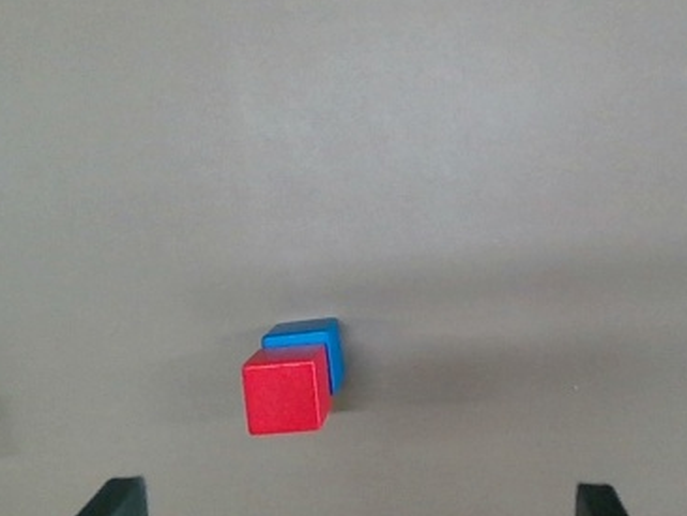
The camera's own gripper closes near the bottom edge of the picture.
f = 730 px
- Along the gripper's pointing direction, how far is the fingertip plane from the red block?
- 12 inches.
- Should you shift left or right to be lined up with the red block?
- Left.
